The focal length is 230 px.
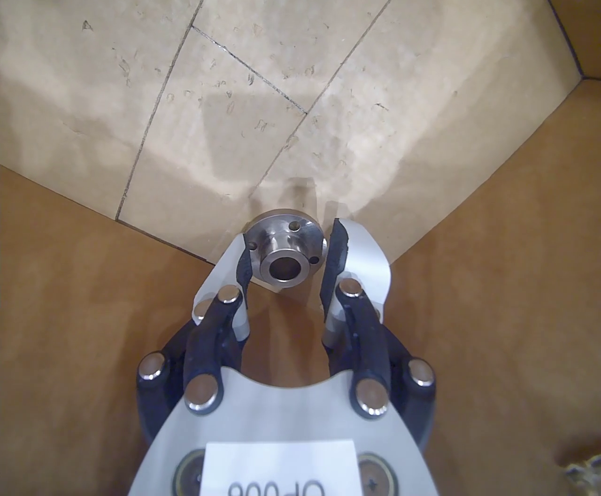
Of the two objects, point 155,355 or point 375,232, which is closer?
point 155,355

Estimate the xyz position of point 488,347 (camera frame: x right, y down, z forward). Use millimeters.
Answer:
(89, 48, 95)

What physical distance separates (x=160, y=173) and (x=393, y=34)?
13.1cm

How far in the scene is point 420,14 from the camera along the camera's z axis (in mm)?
87

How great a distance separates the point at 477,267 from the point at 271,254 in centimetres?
11.1

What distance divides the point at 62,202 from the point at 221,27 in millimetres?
122

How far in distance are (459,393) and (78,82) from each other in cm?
22.5

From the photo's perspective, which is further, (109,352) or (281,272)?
(281,272)

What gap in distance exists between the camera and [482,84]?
0.334 feet

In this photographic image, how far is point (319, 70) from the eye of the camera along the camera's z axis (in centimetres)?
9.9

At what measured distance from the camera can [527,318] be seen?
0.087 m

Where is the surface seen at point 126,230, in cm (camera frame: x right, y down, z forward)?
(-9.7, -0.7, 13.2)

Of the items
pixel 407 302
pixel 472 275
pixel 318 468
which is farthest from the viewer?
pixel 407 302

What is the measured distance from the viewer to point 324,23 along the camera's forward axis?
3.50 inches

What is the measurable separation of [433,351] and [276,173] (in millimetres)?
127

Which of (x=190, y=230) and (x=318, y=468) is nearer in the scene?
(x=318, y=468)

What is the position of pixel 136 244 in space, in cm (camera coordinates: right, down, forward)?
(-8.9, 0.2, 13.0)

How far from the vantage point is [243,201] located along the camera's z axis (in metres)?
0.133

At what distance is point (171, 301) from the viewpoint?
0.118 metres

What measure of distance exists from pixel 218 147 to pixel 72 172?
0.082 m

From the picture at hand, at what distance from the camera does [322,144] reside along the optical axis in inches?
4.61

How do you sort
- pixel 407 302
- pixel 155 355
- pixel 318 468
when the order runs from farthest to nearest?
pixel 407 302 > pixel 155 355 > pixel 318 468

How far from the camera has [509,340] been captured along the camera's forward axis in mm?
89
